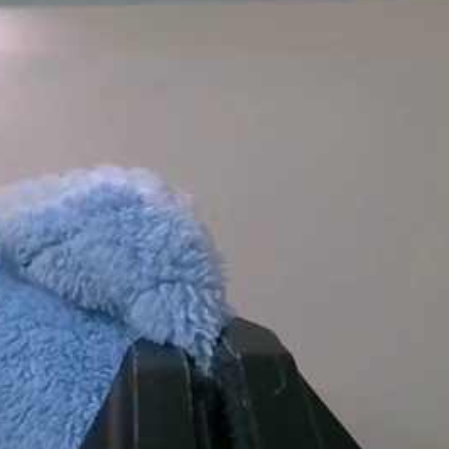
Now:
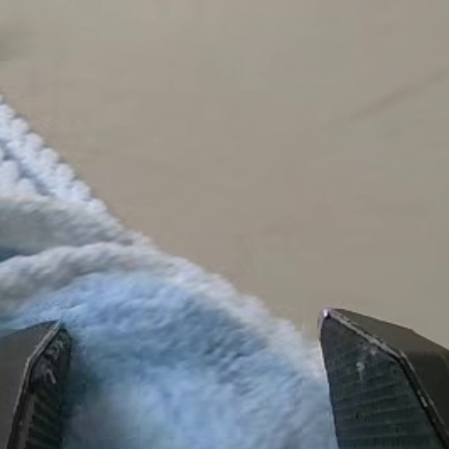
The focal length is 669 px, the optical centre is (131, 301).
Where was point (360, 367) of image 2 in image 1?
on the gripper
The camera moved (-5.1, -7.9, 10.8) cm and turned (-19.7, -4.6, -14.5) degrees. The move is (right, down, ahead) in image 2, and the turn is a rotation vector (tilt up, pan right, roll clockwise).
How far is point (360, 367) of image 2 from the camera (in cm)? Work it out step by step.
Same point in image 1: it moves with the camera, so can't triangulate
Estimated depth ~ 8.6 cm
